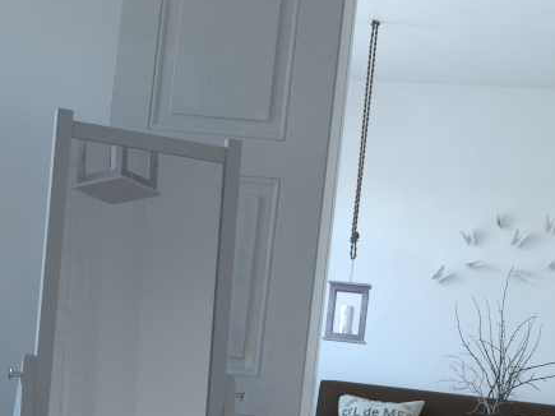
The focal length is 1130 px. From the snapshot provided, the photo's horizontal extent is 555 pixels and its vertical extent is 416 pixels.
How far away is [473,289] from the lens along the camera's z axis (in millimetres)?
7350

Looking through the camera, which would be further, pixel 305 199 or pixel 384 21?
pixel 384 21

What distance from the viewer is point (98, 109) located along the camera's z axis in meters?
3.70

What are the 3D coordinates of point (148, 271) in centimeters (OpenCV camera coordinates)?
(-32, 15, 277)

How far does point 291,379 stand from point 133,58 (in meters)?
1.09

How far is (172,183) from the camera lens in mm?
2835

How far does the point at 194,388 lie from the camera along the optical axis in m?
2.77

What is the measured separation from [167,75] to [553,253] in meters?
4.38

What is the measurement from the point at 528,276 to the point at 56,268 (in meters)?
5.11

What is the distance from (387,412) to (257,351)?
3654mm

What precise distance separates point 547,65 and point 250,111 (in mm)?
3886

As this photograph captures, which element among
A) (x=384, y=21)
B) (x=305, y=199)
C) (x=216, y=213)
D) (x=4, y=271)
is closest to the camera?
(x=216, y=213)

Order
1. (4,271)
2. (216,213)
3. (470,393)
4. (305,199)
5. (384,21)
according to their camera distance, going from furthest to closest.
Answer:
(470,393) > (384,21) > (4,271) > (305,199) > (216,213)

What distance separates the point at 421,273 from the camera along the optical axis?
741 cm

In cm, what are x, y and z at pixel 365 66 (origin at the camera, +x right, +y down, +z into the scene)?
(54, -87, 734)

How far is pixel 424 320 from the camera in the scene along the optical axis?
7370 millimetres

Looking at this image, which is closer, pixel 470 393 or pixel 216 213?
pixel 216 213

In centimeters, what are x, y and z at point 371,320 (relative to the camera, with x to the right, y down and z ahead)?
(61, 74, 742)

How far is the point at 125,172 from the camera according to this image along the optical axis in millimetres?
2783

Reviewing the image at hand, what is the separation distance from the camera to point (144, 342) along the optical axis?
273cm

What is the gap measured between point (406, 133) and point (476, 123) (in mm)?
441

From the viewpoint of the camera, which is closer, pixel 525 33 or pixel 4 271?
pixel 4 271

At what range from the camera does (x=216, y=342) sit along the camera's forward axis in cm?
280
